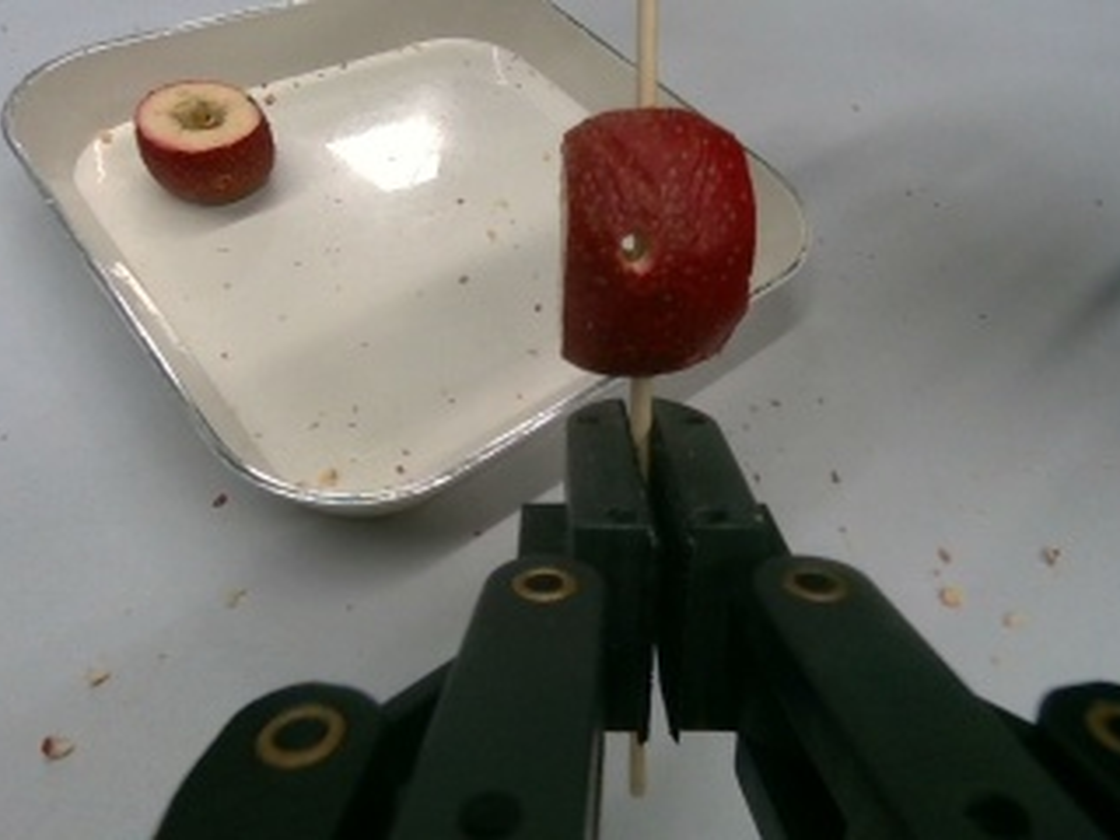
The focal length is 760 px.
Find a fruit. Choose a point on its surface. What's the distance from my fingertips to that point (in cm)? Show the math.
Where the fingertips would meet: pixel (622, 470), depth ≈ 11.4 cm
Fruit: pixel (656, 243), depth ≈ 7.9 cm
Ahead = object depth - fingertip depth = 7.9 - 11.4 = -3.5 cm
Right of the fingertips ≈ 0.1 cm
Down from the fingertips ≈ -2.6 cm
Total distance = √(ahead² + right² + down²) = √((-3.5)² + 0.1² + (-2.6)²) = 4.4 cm
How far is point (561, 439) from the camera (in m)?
0.161
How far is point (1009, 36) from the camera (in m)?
0.311
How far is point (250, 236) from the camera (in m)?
0.177
